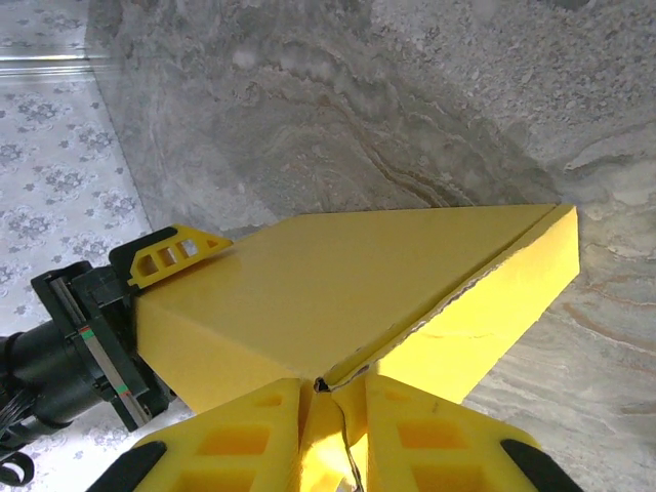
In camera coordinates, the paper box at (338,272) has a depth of 154 millimeters.
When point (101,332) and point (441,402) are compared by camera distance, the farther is point (101,332).
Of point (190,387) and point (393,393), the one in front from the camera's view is point (393,393).
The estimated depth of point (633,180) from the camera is 143 millimeters.
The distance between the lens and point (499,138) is 175 millimeters.
